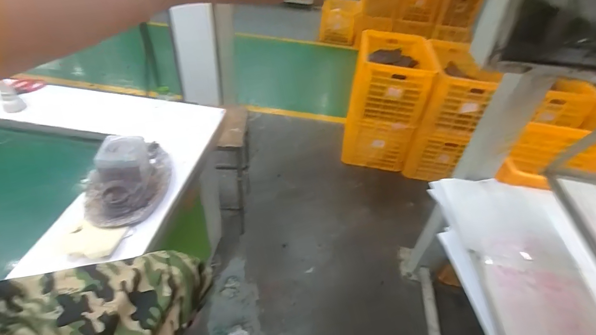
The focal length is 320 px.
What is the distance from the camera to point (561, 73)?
2.284ft

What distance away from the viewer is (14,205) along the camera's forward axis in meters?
1.07

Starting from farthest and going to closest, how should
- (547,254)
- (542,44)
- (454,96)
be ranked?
(454,96), (547,254), (542,44)

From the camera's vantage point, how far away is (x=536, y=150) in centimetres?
141.5

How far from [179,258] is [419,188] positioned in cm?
174.4

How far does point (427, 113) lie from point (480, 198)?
0.96 m

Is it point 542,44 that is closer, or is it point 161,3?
point 161,3

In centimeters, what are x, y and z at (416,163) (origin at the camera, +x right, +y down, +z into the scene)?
(77.8, -2.6, 212.2)

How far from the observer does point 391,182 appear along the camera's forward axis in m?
2.20

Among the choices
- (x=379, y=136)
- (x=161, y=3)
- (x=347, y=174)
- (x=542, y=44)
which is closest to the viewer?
(x=161, y=3)

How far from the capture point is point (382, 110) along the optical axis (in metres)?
2.00

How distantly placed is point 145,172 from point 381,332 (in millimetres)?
1156

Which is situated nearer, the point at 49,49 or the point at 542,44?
the point at 49,49

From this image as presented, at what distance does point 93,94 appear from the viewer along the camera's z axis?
1.32 meters

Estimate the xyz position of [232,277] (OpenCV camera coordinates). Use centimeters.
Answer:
(-32.1, 54.5, 159.4)

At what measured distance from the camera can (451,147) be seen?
1985mm

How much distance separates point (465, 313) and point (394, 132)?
3.611ft

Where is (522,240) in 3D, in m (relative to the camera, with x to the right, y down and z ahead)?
(0.661, 0.215, 0.950)

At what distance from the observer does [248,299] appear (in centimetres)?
152.6

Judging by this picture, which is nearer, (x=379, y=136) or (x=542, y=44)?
(x=542, y=44)

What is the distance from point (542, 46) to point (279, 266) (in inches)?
54.18

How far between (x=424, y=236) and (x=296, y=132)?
4.128 feet

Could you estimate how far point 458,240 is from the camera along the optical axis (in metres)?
0.98
